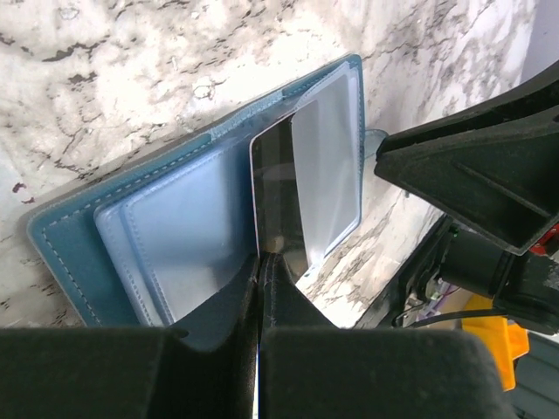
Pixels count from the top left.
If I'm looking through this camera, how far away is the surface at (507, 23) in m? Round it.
0.38
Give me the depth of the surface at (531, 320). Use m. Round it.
0.33
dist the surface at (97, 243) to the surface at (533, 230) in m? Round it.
0.18
